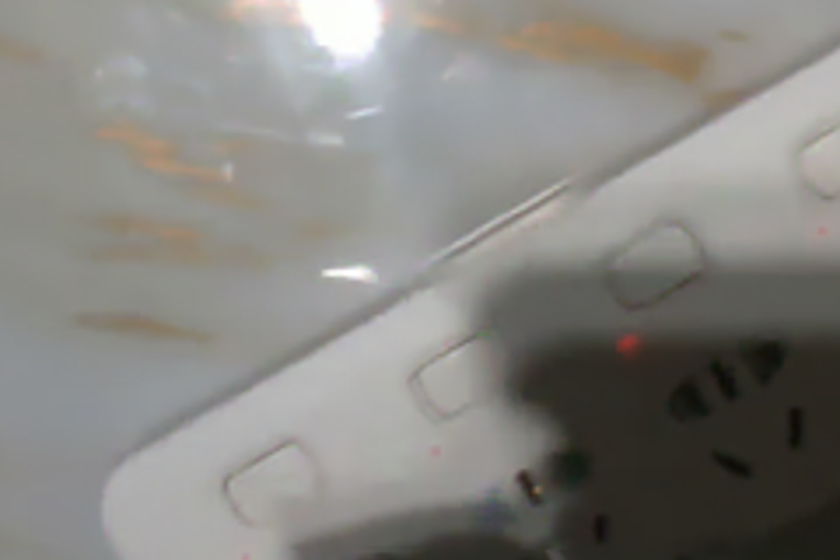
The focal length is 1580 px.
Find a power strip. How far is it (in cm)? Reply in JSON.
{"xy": [719, 334], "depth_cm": 29.6}
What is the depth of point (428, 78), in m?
0.321
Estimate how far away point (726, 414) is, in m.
0.298
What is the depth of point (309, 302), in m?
0.325
